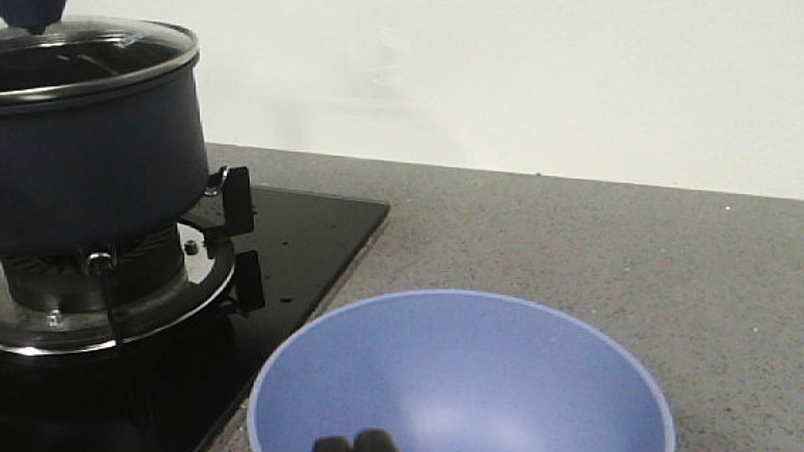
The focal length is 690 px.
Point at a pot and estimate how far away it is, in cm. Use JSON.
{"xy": [53, 138], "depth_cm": 34.2}
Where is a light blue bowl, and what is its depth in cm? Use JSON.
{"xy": [528, 424], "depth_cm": 32.0}
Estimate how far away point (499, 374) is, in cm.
33.6
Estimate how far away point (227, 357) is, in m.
0.395
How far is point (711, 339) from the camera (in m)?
0.401
